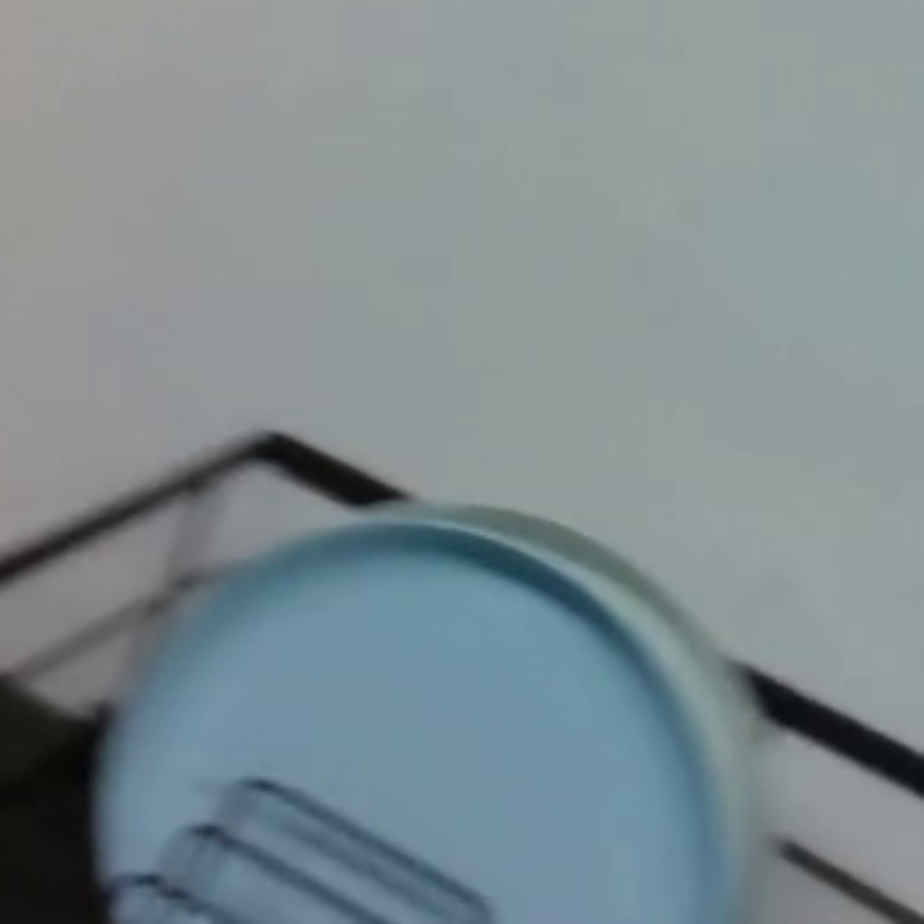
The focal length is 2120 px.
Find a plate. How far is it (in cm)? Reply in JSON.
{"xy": [428, 824], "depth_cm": 65.4}
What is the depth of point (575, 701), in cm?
63.3
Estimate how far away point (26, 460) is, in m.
0.830
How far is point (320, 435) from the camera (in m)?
0.784
